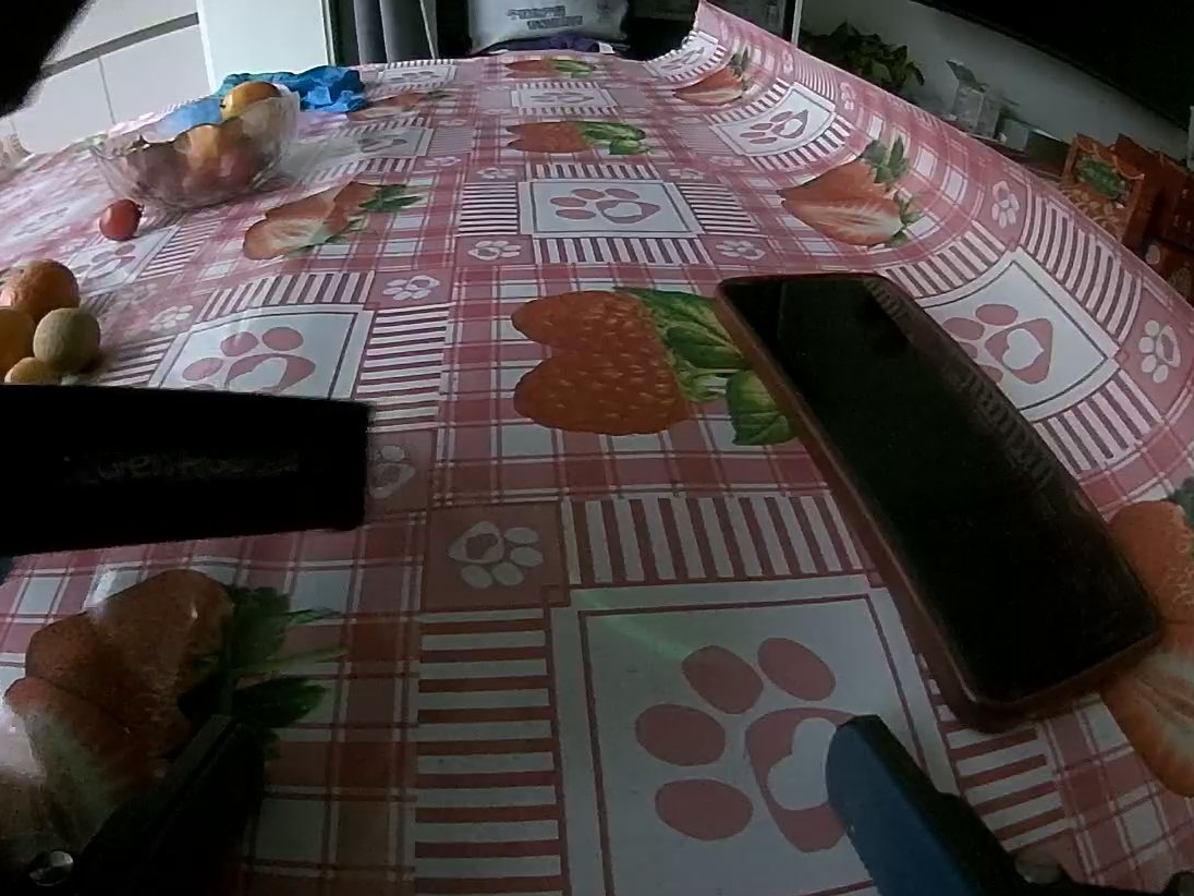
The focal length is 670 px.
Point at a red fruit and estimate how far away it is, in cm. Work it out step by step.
Position in the image: (573, 391)
Edge pixels: (516, 389), (683, 397)
Apparent size = √((683 - 516)² + (397 - 389)²) = 167 px
Actual size ≈ 4.6 cm
Depth = focal length · actual size / apparent size = 670 · 4.6 / 167 = 18.5 cm
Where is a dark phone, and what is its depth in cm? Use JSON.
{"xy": [1022, 604], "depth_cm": 12.0}
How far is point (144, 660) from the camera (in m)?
0.123
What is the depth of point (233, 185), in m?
0.298
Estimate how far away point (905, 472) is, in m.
0.147
